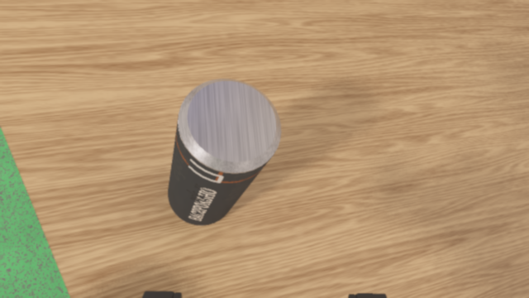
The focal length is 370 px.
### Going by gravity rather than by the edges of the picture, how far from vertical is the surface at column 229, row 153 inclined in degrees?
90

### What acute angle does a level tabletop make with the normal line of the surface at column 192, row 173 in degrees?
0

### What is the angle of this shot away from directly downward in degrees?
28

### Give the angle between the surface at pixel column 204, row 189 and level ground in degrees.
90

